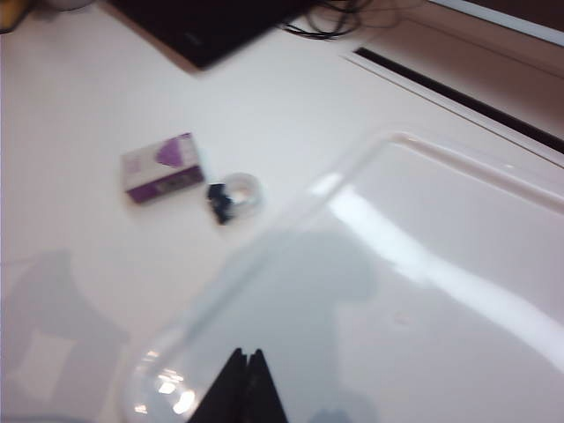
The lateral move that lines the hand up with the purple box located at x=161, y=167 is 4.7 inches left.
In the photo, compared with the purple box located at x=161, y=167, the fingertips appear lower.
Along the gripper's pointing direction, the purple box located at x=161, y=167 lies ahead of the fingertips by 11.4 inches.
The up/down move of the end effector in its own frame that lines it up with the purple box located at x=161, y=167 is 3.4 inches down.
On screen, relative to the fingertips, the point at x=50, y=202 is higher.
